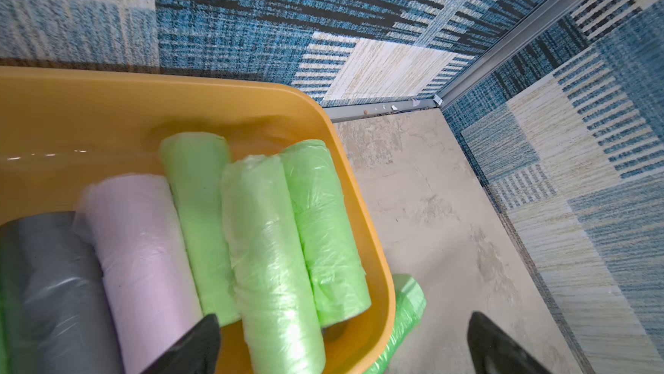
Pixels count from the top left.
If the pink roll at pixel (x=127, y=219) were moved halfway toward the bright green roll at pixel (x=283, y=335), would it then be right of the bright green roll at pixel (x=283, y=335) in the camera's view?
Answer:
no
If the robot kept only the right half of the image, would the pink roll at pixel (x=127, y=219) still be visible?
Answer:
no
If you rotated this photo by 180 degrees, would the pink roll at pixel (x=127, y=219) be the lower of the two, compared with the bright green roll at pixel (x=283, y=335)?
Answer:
yes
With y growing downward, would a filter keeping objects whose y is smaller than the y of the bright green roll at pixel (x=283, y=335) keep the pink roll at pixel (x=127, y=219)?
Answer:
yes
